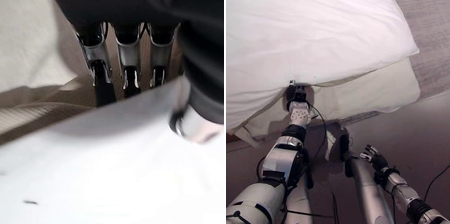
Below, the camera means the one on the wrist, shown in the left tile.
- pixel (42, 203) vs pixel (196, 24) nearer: pixel (196, 24)
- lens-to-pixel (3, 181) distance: 6.3 inches
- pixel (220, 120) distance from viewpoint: 3.2 inches
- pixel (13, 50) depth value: 7.7 inches
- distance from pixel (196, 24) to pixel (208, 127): 2.1 inches
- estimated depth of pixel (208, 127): 3.5 inches
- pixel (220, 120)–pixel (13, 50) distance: 7.9 inches
